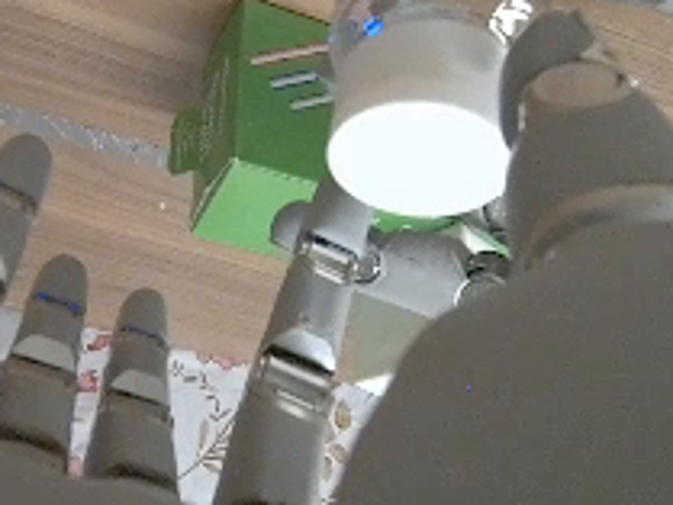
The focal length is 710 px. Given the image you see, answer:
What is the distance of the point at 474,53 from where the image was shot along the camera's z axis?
0.167 meters

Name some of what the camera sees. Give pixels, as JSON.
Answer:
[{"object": "white cap", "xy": [420, 98]}]

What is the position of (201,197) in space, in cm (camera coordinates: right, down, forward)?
(-5.6, -2.0, 28.2)

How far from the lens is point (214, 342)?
60.8cm

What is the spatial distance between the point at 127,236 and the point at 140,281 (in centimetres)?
6.0

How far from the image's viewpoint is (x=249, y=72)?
28.1 cm

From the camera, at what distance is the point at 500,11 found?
172 millimetres

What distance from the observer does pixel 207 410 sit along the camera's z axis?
0.621 m

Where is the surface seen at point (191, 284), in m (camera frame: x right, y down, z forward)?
(-0.109, 0.022, 0.512)

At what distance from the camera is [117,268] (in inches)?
19.30

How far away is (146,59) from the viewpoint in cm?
32.2

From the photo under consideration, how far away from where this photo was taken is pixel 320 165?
27.4 centimetres
